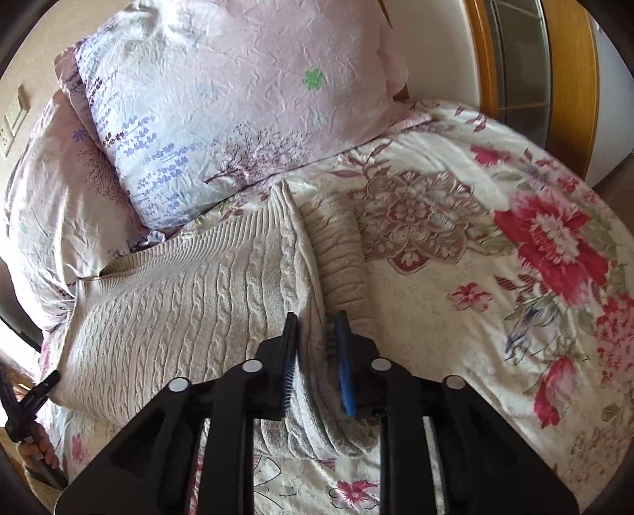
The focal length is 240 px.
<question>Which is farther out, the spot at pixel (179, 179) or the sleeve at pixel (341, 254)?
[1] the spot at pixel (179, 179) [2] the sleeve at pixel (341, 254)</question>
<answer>1</answer>
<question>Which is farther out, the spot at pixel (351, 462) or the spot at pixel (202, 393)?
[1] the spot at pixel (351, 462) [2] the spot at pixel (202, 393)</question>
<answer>1</answer>
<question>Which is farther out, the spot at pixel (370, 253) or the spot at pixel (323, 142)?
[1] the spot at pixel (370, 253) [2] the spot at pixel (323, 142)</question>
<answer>2</answer>
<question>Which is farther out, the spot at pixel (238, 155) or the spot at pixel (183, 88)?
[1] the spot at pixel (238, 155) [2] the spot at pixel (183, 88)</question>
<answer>1</answer>
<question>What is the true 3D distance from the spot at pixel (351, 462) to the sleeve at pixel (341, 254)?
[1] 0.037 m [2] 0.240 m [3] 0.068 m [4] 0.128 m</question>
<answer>4</answer>
